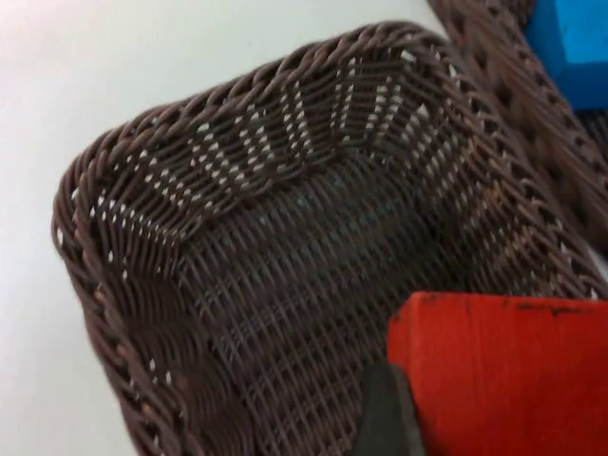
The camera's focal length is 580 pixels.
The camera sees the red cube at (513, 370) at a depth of 0.100 m.
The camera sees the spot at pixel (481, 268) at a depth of 0.276 m.
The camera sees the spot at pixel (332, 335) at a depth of 0.274 m.
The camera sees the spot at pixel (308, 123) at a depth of 0.282 m.
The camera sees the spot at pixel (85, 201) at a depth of 0.239 m.
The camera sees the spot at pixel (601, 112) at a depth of 0.310 m.
